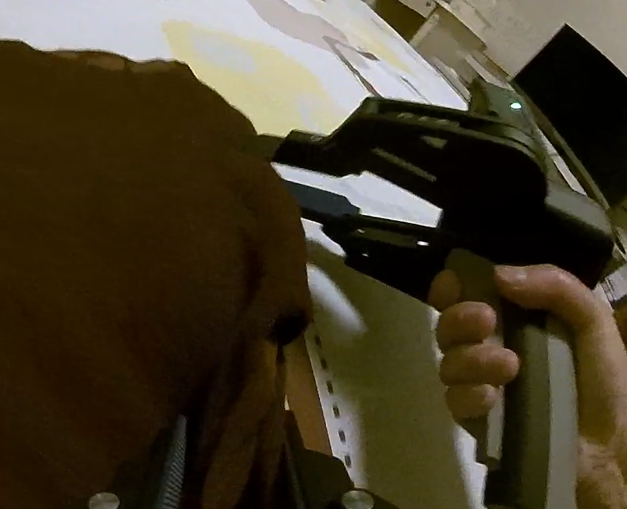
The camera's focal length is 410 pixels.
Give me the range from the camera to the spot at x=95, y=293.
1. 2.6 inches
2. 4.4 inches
2
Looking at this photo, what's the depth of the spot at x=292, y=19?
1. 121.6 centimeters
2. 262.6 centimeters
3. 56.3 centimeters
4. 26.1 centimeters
3
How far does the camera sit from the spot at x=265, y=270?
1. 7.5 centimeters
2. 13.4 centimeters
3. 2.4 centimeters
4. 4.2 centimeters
2
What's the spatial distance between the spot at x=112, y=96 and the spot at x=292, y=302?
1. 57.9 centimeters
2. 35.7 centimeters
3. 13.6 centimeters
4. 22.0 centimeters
3
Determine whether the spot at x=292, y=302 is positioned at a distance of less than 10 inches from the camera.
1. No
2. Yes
2
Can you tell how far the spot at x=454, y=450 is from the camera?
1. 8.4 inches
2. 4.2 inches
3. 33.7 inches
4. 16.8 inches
1
